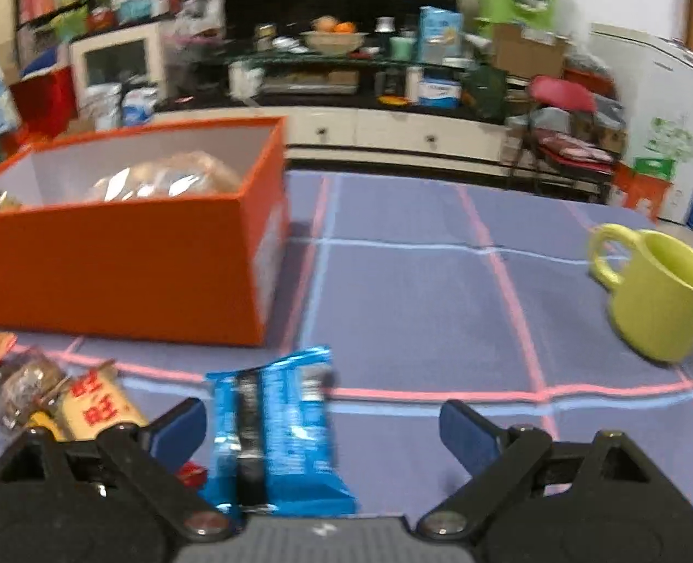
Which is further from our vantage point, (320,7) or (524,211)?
(320,7)

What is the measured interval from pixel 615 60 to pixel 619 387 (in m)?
1.835

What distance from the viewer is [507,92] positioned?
50.68 inches

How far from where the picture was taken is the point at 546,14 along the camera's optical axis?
4.477 feet

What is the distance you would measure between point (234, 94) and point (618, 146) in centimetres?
156.3

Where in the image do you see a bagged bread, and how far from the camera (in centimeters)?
[168, 180], 23.4 centimeters

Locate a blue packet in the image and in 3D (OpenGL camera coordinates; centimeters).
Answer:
(277,434), at (-3.1, -6.9, -17.4)

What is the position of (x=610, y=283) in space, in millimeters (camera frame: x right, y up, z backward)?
(236, 2, -308)

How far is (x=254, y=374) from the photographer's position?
0.656ft

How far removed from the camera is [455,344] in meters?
0.260

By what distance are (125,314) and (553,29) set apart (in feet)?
7.090

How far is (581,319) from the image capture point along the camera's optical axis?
0.939 ft

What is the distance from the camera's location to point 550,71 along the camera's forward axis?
134.6 centimetres

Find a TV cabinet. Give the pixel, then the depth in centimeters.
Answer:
(370,128), 143.8 centimeters

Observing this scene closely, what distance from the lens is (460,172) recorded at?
1.538 metres

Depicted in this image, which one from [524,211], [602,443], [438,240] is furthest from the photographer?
[524,211]

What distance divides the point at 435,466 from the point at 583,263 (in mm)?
279

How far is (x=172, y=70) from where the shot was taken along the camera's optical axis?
147.3cm

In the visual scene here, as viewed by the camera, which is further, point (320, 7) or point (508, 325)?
point (320, 7)

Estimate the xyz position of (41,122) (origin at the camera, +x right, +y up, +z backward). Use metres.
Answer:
(-1.407, 0.778, -1.404)
